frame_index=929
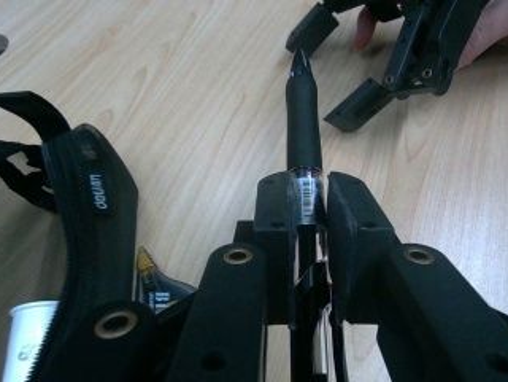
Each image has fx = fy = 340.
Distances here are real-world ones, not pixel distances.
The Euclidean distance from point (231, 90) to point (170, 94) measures 0.05 metres.
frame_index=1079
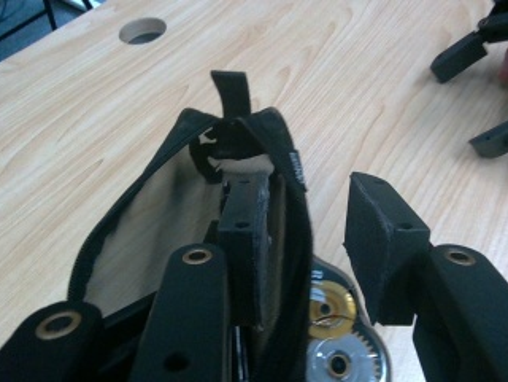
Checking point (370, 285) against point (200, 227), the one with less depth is point (370, 285).
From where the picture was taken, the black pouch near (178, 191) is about 0.25 metres away.
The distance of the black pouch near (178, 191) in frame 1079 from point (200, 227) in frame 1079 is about 0.03 metres.
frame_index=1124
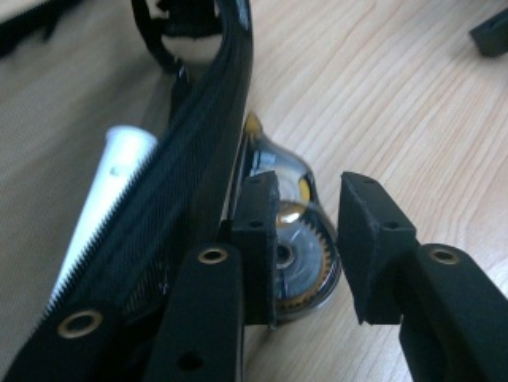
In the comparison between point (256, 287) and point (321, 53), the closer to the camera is point (256, 287).
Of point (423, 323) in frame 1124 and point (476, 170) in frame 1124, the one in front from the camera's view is point (423, 323) in frame 1124.
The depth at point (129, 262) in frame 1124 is 0.07 metres.
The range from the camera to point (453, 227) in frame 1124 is 0.15 metres.
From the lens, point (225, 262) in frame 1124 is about 0.07 metres away.
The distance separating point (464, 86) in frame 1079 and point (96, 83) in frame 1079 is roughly 0.32 metres.
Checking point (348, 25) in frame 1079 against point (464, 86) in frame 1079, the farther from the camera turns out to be point (348, 25) in frame 1079.
